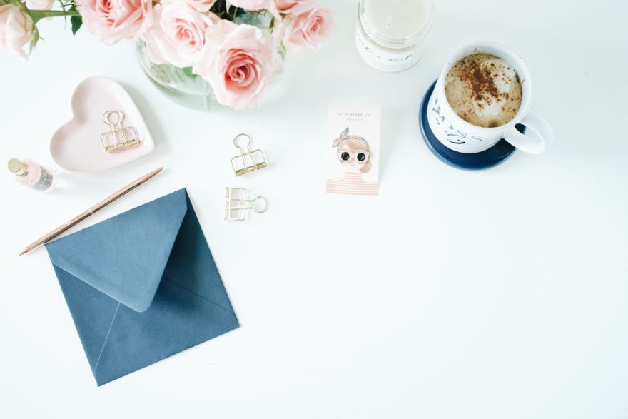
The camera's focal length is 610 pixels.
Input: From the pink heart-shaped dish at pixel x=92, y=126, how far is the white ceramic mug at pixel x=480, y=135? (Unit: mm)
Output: about 336 mm
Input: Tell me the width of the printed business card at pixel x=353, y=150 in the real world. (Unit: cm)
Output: about 4.8 cm
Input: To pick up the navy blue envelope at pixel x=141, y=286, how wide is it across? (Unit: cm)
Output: about 15.3 cm
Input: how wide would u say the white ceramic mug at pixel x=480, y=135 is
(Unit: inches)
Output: about 4.0 in
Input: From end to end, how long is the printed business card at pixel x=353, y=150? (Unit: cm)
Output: about 7.8 cm
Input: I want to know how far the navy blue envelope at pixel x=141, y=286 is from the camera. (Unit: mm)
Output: about 533 mm
